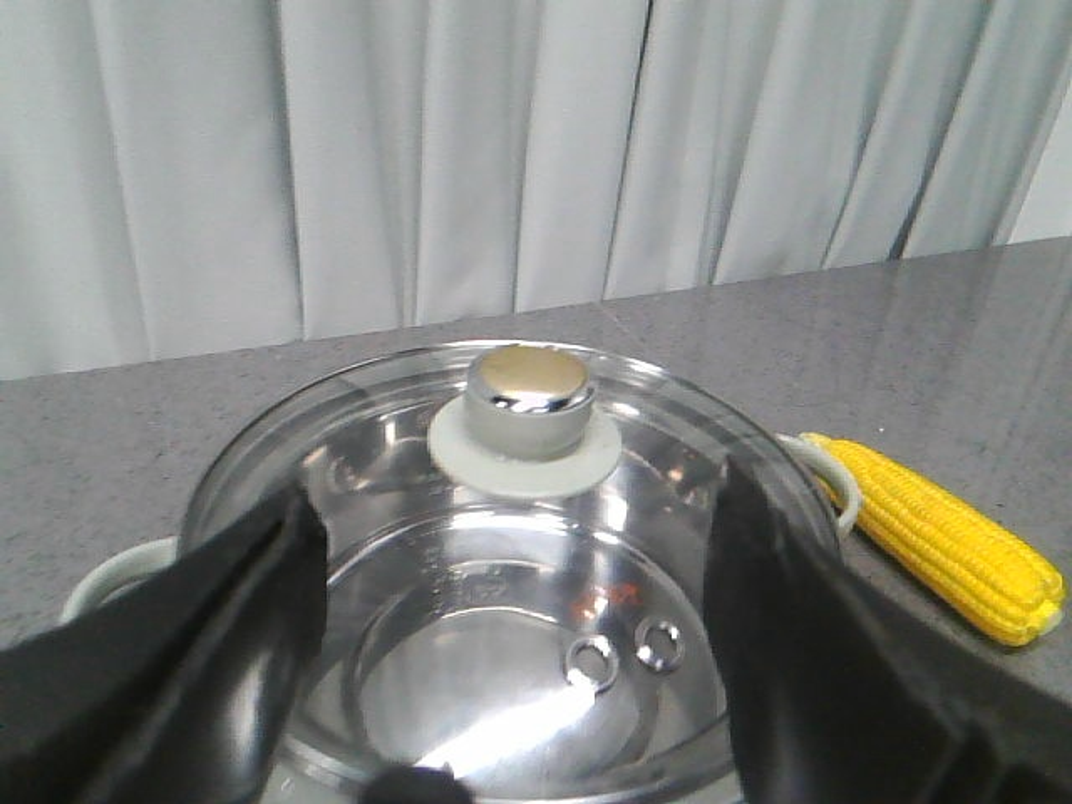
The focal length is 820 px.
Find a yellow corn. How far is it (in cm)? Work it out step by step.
Location: (958, 551)
Opposite edges: (901, 564), (956, 498)
Size in the image = √((956 - 901)² + (564 - 498)²) = 86 px
Real size ≈ 4.9 cm
Distance = focal length × real size / size in the image = 820 × 4.9 / 86 = 46.7 cm
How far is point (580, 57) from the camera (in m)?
0.649
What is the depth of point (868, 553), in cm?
50.3
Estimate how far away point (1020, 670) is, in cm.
43.2
